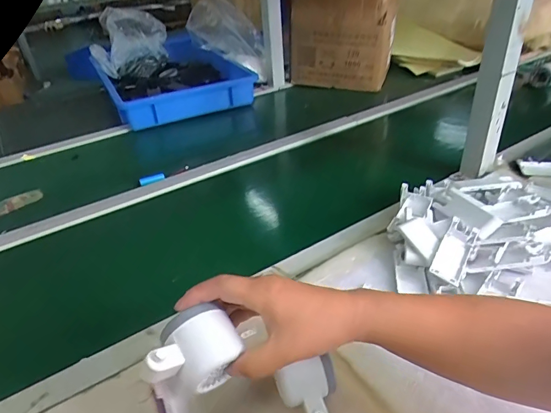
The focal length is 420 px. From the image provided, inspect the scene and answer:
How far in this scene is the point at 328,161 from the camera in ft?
3.639

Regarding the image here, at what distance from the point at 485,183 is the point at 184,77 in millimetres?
947

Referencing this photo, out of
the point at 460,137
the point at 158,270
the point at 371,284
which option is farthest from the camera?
the point at 460,137

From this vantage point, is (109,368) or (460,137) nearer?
(109,368)

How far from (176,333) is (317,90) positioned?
103.3 cm

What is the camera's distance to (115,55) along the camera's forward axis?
4.342 ft

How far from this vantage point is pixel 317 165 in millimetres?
1141

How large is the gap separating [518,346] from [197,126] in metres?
0.934

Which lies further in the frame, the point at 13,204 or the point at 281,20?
the point at 281,20

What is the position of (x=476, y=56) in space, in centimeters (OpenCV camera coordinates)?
(60.1, -44.8, 125.2)

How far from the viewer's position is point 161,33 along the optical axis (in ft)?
4.409

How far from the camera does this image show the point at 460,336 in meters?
0.325

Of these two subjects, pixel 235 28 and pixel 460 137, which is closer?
pixel 235 28

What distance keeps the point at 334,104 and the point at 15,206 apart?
875mm

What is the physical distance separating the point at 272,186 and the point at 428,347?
3.331ft

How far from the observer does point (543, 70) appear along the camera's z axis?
3.776 ft

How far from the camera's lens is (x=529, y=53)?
4.033 feet

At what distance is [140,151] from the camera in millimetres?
1050

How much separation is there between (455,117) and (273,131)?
0.662 meters

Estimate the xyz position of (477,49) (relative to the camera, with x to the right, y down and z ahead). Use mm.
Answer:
(602, -466, 1243)

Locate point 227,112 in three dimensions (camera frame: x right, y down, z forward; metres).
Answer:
(-0.130, -0.256, 1.131)

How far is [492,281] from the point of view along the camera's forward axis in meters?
0.539

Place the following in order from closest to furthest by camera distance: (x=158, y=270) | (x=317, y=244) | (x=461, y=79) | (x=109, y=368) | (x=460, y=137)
(x=109, y=368) → (x=317, y=244) → (x=158, y=270) → (x=461, y=79) → (x=460, y=137)
